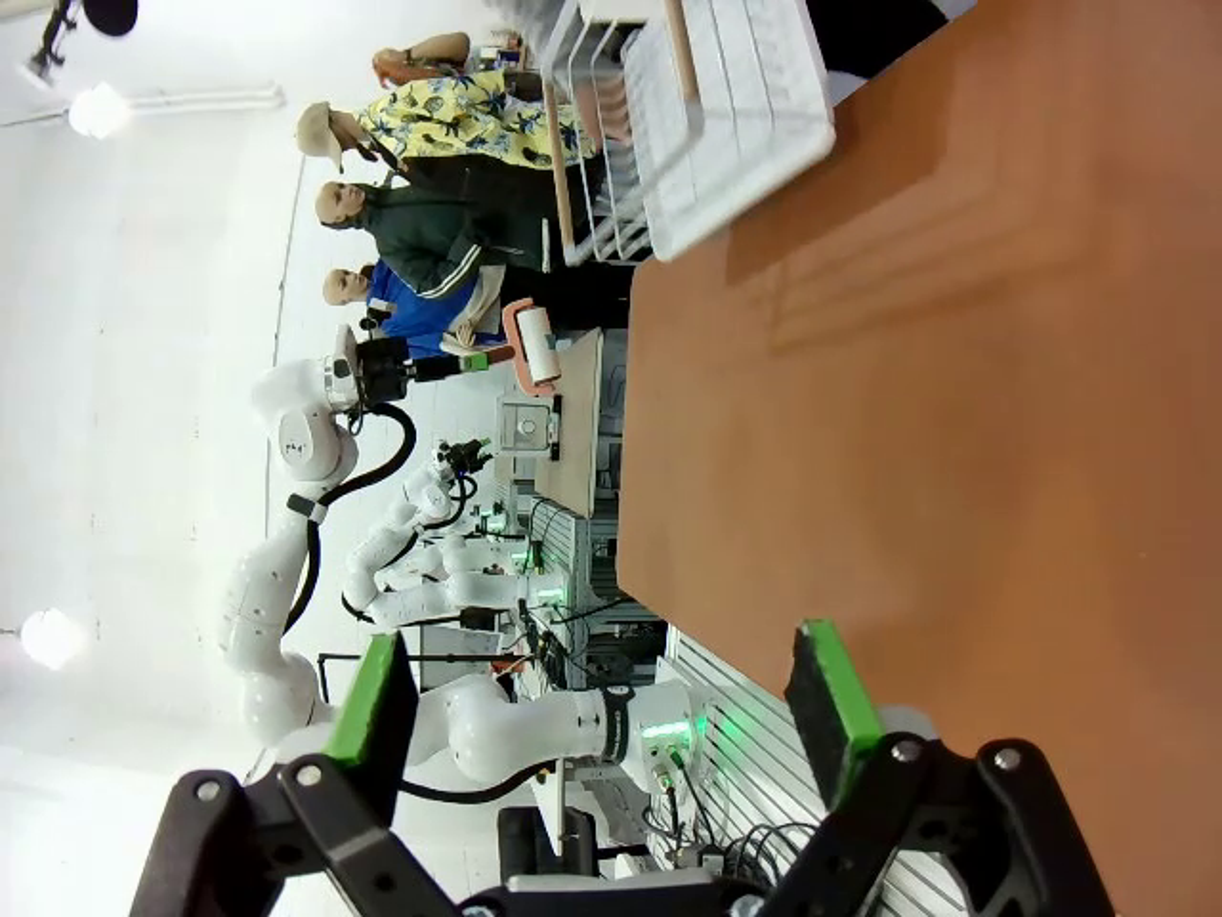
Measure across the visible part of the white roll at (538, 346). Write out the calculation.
Actual size ≈ 10.7 cm
Opposite edges: (529, 310), (547, 381)
Size in the image = √((547 - 529)² + (381 - 310)²) = 73 px
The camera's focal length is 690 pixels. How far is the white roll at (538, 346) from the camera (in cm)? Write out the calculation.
Distance = focal length × actual size / size in the image = 690 × 10.7 / 73 = 101.1 cm
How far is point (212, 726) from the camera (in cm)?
305.2
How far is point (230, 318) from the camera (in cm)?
309.6
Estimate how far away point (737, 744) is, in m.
0.899
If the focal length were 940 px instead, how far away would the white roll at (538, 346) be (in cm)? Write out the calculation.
Distance = focal length × actual size / size in the image = 940 × 10.7 / 73 = 137.8 cm
